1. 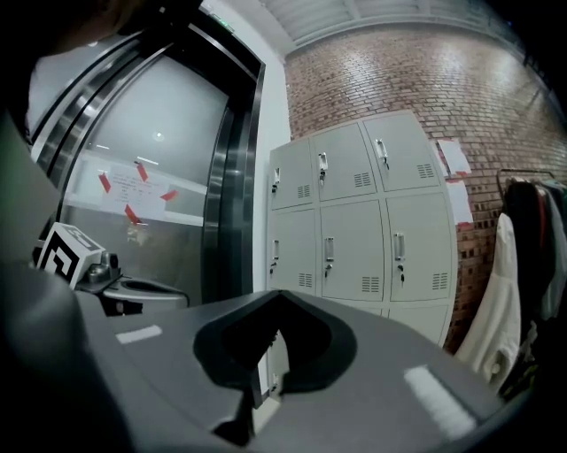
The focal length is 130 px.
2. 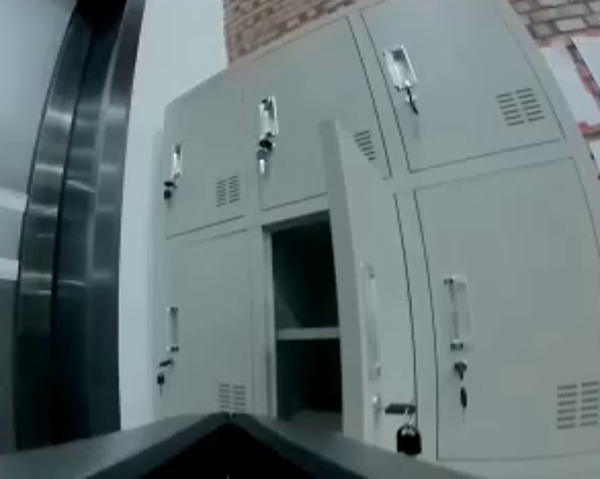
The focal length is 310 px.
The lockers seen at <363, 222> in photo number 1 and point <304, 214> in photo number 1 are 28 centimetres apart.
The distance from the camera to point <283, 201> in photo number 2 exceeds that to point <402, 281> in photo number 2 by 15 centimetres.
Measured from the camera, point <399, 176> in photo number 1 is 44 centimetres away.
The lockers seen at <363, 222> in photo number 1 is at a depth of 51 centimetres.
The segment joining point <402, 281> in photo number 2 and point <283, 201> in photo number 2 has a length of 27 centimetres.
